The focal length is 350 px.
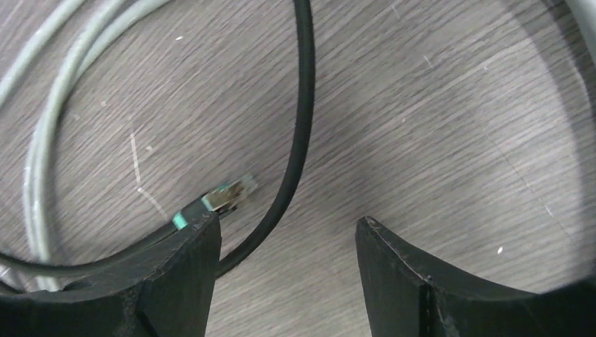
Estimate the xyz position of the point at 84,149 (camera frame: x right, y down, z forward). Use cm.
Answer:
(-11.7, -1.0, 19.1)

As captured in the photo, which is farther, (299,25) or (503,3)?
(299,25)

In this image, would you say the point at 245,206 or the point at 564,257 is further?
the point at 245,206

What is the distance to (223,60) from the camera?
6.23 inches

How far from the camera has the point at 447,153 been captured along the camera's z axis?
0.136m

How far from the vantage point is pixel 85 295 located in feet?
0.213

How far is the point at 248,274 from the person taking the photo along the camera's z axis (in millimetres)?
173

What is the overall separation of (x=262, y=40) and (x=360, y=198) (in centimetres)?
7.9

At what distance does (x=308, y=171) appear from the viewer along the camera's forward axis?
0.509 ft

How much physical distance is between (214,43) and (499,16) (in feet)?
0.371

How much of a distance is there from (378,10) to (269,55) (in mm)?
48

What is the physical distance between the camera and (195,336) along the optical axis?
11.0cm

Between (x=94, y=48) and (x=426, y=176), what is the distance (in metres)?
0.166

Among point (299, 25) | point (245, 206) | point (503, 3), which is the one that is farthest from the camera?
point (245, 206)

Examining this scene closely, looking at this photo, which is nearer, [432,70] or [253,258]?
[432,70]

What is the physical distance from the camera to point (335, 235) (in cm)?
15.6

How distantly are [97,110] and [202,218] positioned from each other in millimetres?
96

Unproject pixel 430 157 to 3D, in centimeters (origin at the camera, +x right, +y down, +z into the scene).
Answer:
(5.2, -0.4, 13.8)

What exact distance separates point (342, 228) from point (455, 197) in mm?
48

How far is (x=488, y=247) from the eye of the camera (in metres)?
0.137

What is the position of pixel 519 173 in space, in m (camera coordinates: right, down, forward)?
(0.082, 0.002, 0.130)

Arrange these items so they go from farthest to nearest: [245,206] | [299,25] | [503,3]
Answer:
[245,206]
[299,25]
[503,3]

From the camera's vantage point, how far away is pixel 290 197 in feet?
0.522
